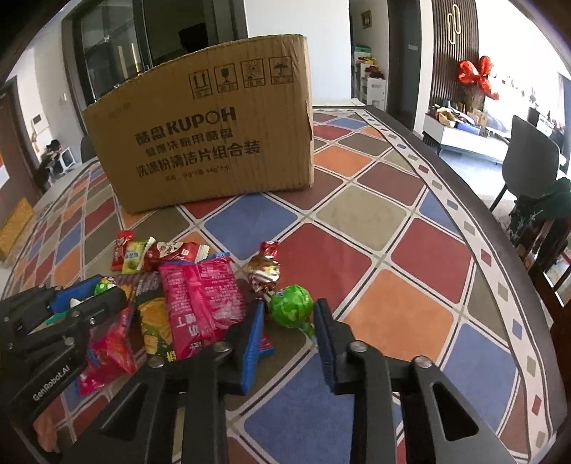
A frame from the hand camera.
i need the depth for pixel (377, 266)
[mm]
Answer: Roughly 153 mm
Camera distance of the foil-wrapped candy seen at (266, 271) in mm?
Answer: Roughly 138 mm
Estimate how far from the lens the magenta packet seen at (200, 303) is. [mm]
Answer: Roughly 117 mm
